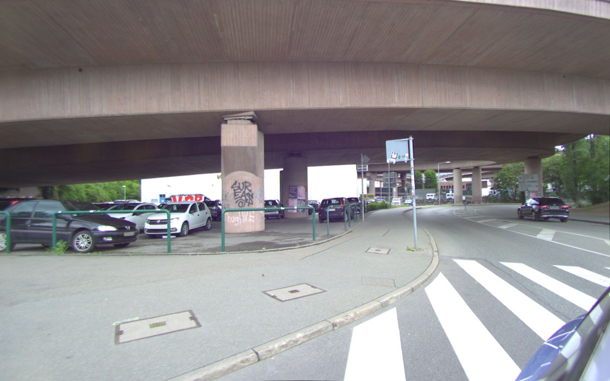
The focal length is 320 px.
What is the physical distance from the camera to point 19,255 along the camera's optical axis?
758 centimetres

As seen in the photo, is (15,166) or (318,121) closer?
(318,121)

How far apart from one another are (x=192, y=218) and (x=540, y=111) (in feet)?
61.8

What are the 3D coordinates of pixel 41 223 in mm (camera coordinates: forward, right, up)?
(8216, -6769, -924)

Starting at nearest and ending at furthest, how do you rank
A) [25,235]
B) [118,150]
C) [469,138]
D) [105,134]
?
1. [25,235]
2. [105,134]
3. [118,150]
4. [469,138]

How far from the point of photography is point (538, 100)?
16.2 meters

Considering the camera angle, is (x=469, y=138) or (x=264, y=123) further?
(x=469, y=138)

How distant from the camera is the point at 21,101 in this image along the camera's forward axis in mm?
12713

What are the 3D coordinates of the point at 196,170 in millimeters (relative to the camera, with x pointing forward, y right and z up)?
(31058, -10322, 1558)

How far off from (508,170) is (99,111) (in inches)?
3551

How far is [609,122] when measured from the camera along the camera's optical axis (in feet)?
69.4

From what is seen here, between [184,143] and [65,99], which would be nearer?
[65,99]

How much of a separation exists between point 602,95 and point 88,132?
27.4 meters

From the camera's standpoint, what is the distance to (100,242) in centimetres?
800

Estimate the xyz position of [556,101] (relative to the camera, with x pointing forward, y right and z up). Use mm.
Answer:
(16467, 13328, 4299)

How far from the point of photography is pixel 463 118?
17124 mm

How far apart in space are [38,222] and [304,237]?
24.0 feet

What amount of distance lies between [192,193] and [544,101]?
4409 cm

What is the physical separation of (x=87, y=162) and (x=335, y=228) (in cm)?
2047

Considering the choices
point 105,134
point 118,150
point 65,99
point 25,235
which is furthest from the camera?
point 118,150

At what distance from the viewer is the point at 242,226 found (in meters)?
13.9

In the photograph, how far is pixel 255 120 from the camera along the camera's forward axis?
45.7 feet

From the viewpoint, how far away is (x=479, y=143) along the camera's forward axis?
29.8 m
